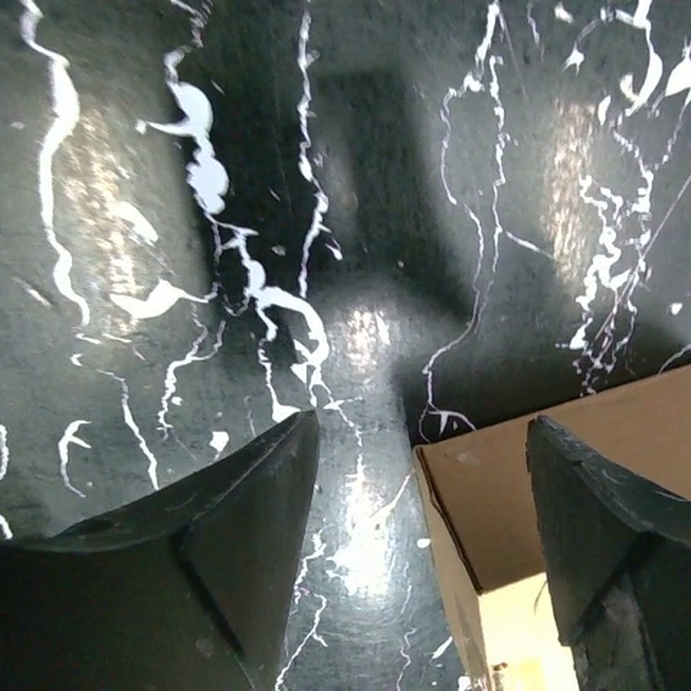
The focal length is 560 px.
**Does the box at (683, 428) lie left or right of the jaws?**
Right for the box at (683, 428).

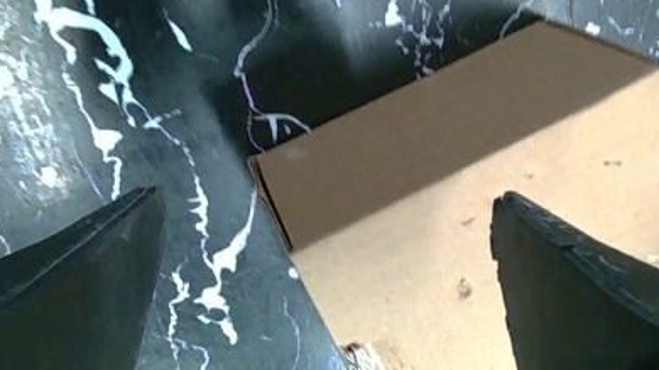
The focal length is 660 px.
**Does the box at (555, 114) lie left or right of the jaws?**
Right for the box at (555, 114).

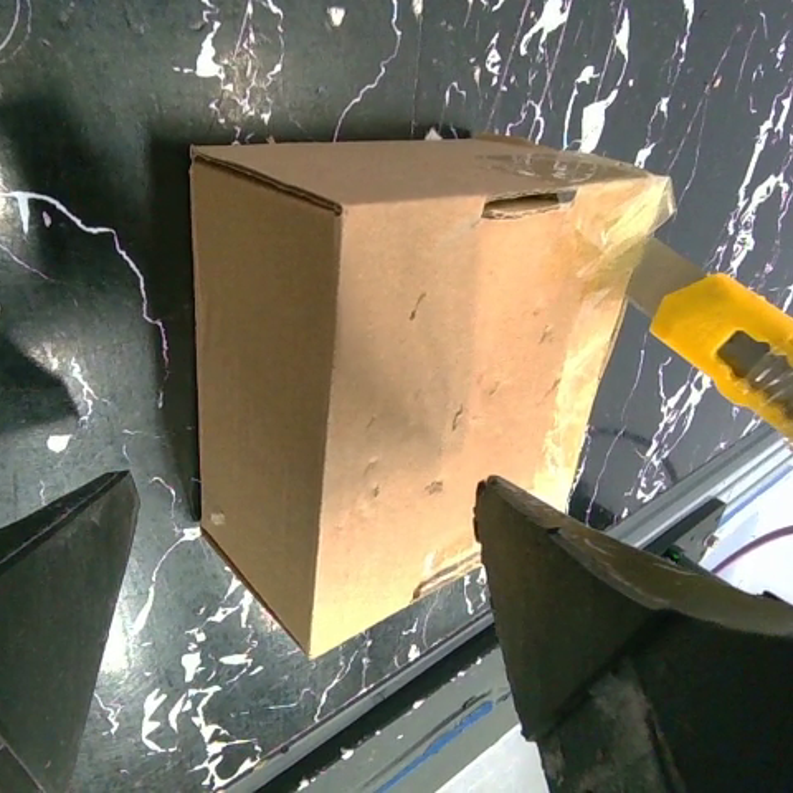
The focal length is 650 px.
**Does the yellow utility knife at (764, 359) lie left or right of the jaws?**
Right for the yellow utility knife at (764, 359).

